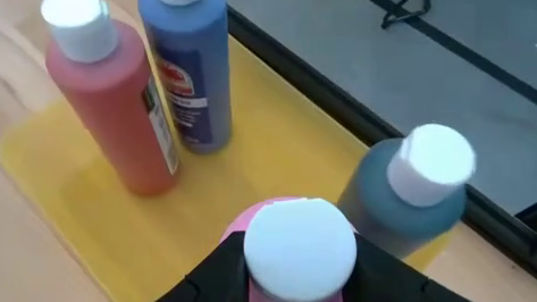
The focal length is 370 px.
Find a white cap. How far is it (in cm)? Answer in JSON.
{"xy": [431, 166], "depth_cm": 13.9}
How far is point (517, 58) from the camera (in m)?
1.543
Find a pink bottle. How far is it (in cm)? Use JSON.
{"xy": [97, 63], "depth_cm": 17.6}
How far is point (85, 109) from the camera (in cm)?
19.2
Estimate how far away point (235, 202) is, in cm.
30.3
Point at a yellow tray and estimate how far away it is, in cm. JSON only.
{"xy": [140, 240], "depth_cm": 28.6}
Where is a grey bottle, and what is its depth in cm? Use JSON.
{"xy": [402, 203], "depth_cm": 15.4}
